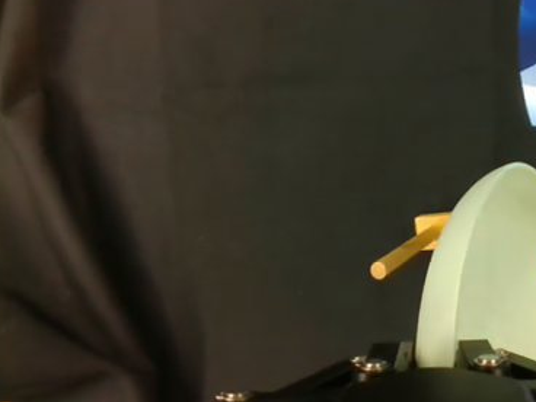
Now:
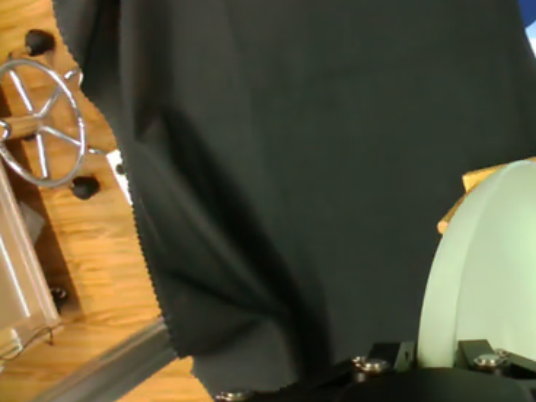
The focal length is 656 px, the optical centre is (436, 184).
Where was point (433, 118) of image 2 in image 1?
[389, 155]
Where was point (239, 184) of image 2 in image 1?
[124, 193]
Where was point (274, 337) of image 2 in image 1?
[126, 398]
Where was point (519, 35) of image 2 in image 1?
[512, 78]
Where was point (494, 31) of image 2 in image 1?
[483, 68]
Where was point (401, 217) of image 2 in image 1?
[324, 269]
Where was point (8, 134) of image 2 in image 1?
out of view
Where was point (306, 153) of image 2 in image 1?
[221, 170]
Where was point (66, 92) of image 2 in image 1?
out of view
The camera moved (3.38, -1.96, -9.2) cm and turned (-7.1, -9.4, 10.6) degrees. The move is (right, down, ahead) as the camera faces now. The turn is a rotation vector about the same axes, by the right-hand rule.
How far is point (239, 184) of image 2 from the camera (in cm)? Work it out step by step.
Match in image 1: (124, 193)
Lens distortion: small
Corrected for the turn = (124, 193) rotated by (7.1, 9.4, -10.6) degrees = (246, 158)
Shift in y = 158 - 184 = -26 px
Pixels from centre = 158 - 184 = -26 px
Depth = (focal length × move down - pixels from centre × move ahead) / shift = (656 × (-1.96) - (-26) × (-9.2)) / (-26) = (-1285.76 - 239.2) / (-26) = -1524.96 / (-26) = 58.7 cm
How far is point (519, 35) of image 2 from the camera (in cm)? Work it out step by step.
Match in image 1: (512, 78)
Lens distortion: small
Corrected for the turn = (512, 78) rotated by (7.1, 9.4, -10.6) degrees = (597, -35)
Shift in x = 597 - 519 = 78 px
Pixels from centre = 597 - 436 = 161 px
Depth = (focal length × move right - pixels from centre × move ahead) / shift = (656 × 3.38 - 161 × (-9.2)) / 78 = (2217.28 - (-1481.2)) / 78 = 3698.48 / 78 = 47.4 cm
